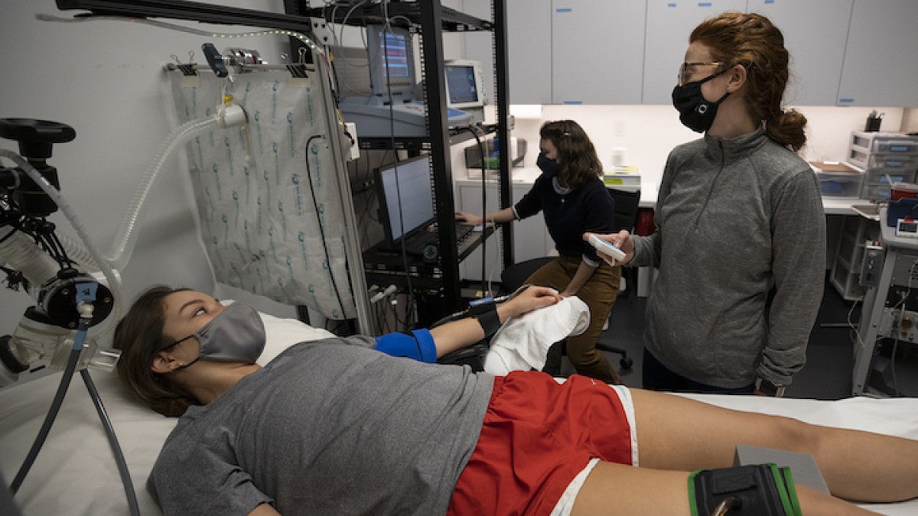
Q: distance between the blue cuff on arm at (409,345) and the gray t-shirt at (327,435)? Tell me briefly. Around 30.3 centimeters, point to point.
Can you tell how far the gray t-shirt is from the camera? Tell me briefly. Approximately 87.0 centimeters.
